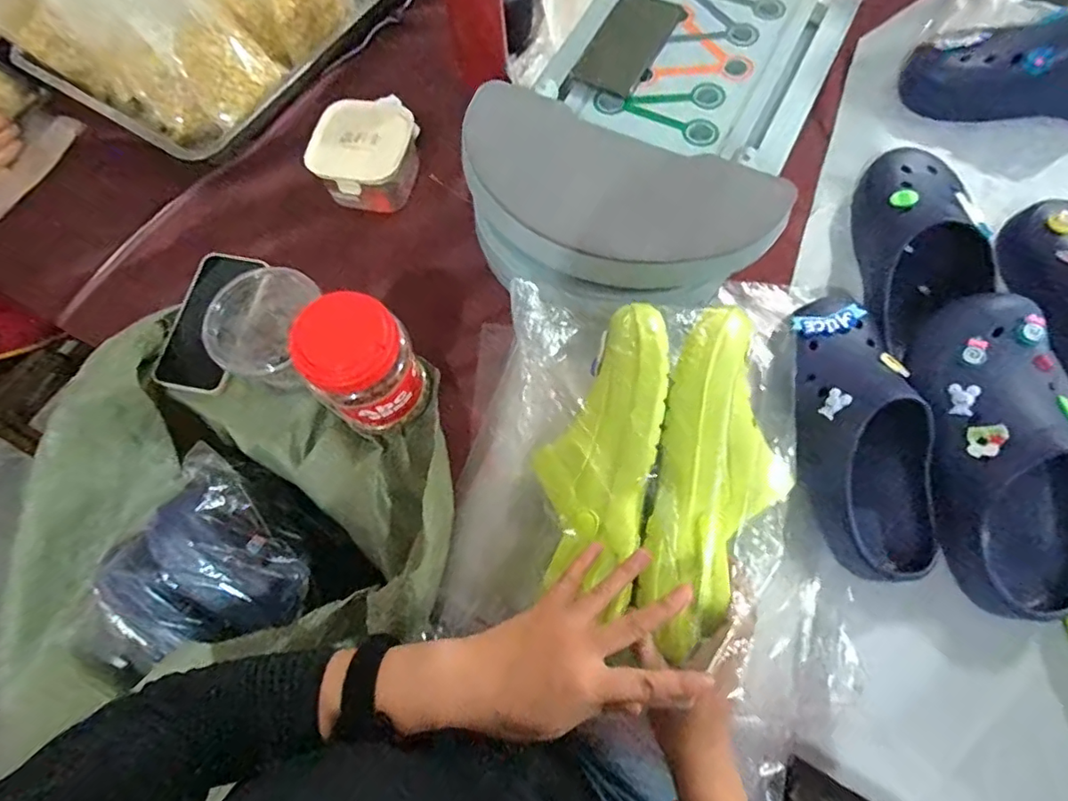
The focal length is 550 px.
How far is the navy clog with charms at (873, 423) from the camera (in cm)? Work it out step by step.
Opposite edges: (858, 304), (869, 579)
Real span: about 24.7 cm
Span in pixels = sqrt((869 - 858)^2 + (579 - 304)^2) = 275 px
Depth = focal length * real span / span in pixels = 550 * 24.7 / 275 = 49.4 cm
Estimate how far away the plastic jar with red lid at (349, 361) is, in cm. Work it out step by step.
Opposite edges: (314, 299), (408, 420)
Real span: about 14.1 cm
Span in pixels = sqrt((408 - 314)^2 + (420 - 299)^2) = 153 px
Depth = focal length * real span / span in pixels = 550 * 14.1 / 153 = 50.7 cm
